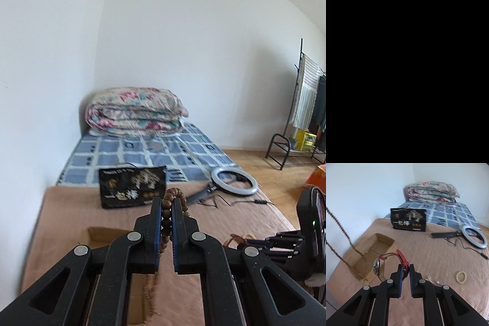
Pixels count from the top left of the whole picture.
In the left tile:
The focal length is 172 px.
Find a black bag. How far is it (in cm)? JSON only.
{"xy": [133, 187], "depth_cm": 57.0}
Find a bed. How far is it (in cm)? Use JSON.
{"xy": [234, 214], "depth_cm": 61.0}
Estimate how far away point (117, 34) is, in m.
1.22
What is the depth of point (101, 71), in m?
1.36
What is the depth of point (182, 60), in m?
1.47
